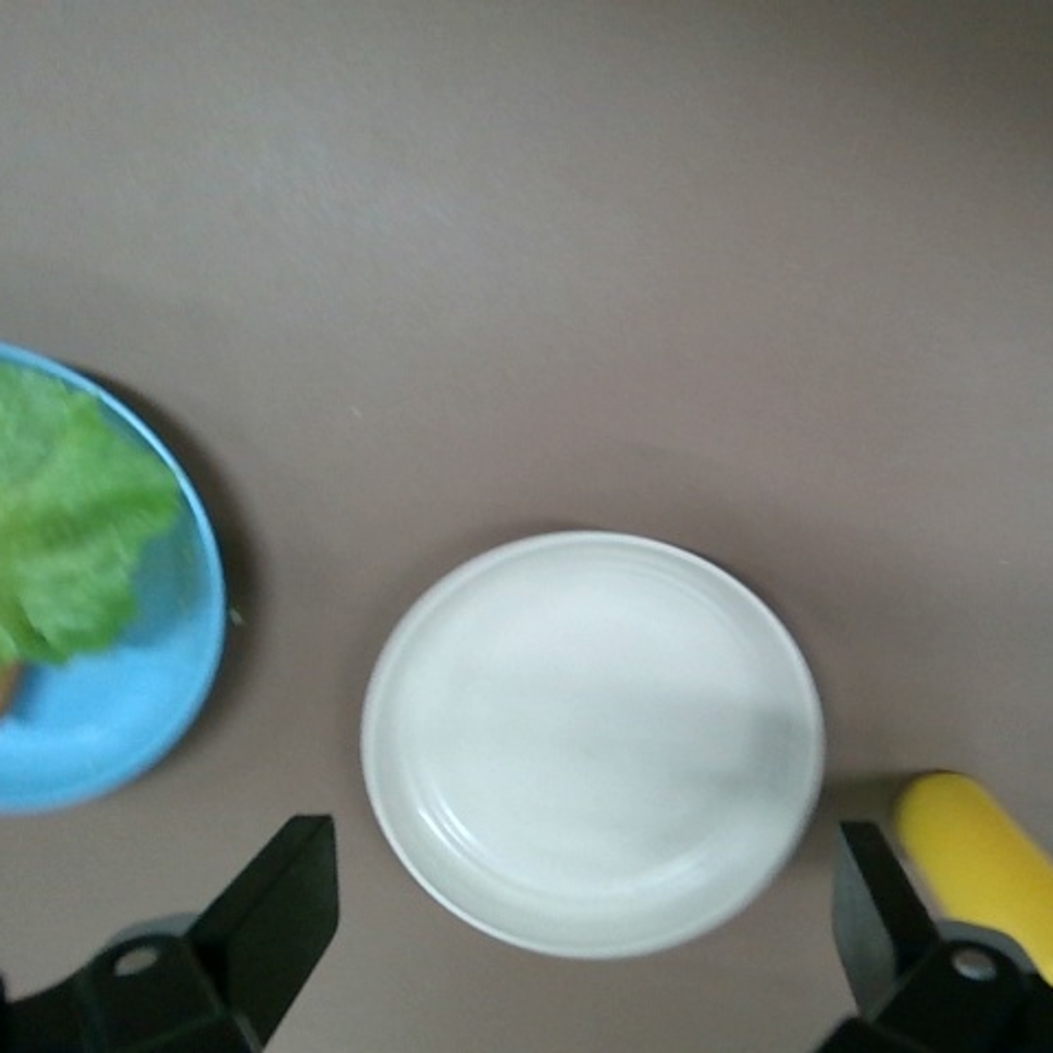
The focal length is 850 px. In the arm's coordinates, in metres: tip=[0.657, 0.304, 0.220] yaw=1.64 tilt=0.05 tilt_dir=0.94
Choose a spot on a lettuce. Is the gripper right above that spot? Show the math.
Lettuce: pixel (34, 538)
Where the gripper would land: (604, 594)
Gap right in the picture ~ -0.227 m
Gap up in the picture ~ 0.035 m
Picture right, in the arm's axes = (cos(yaw), sin(yaw)) = (cos(1.64), sin(1.64)) = (-0.069, 0.998)
Picture up, in the arm's axes = (-sin(yaw), cos(yaw)) = (-0.998, -0.069)
Move = gap right * picture right + gap up * picture up = -0.227 * (-0.069, 0.998) + 0.035 * (-0.998, -0.069) = (-0.019, -0.229) m
New position = tip + move = (0.657, 0.304) + (-0.019, -0.229) = (0.638, 0.075) m
Length of the move = sqrt((-0.019)**2 + (-0.229)**2) = 0.230 m
Lined up (within 0.02 m)? 0.230 >= 0.02, so no
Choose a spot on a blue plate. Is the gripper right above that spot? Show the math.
Blue plate: pixel (108, 736)
Where the gripper would land: (604, 594)
Gap right in the picture ~ -0.222 m
Gap up in the picture ~ -0.058 m
Picture right, in the arm's axes = (cos(yaw), sin(yaw)) = (cos(1.64), sin(1.64)) = (-0.069, 0.998)
Picture up, in the arm's axes = (-sin(yaw), cos(yaw)) = (-0.998, -0.069)
Move = gap right * picture right + gap up * picture up = -0.222 * (-0.069, 0.998) + (-0.058) * (-0.998, -0.069) = (0.073, -0.218) m
New position = tip + move = (0.657, 0.304) + (0.073, -0.218) = (0.730, 0.086) m
Length of the move = sqrt(0.073**2 + (-0.218)**2) = 0.230 m
Lined up (within 0.02 m)? 0.230 >= 0.02, so no
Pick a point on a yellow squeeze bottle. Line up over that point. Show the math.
Yellow squeeze bottle: pixel (1005, 867)
Where the gripper would land: (604, 594)
Gap right in the picture ~ 0.155 m
Gap up in the picture ~ -0.098 m
Picture right, in the arm's axes = (cos(yaw), sin(yaw)) = (cos(1.64), sin(1.64)) = (-0.069, 0.998)
Picture up, in the arm's axes = (-sin(yaw), cos(yaw)) = (-0.998, -0.069)
Move = gap right * picture right + gap up * picture up = 0.155 * (-0.069, 0.998) + (-0.098) * (-0.998, -0.069) = (0.087, 0.161) m
New position = tip + move = (0.657, 0.304) + (0.087, 0.161) = (0.744, 0.465) m
Length of the move = sqrt(0.087**2 + 0.161**2) = 0.183 m
Lined up before the move (within 0.02 m)? 0.183 >= 0.02, so no
